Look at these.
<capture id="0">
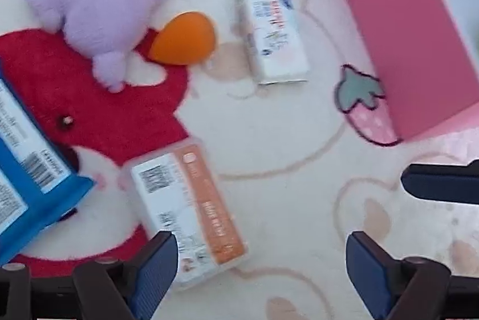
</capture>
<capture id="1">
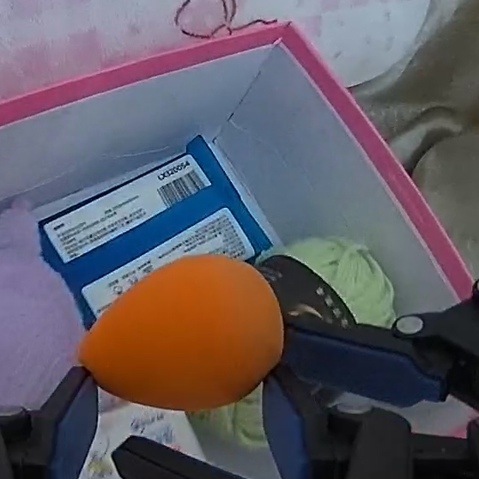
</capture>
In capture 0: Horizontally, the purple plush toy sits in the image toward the left.
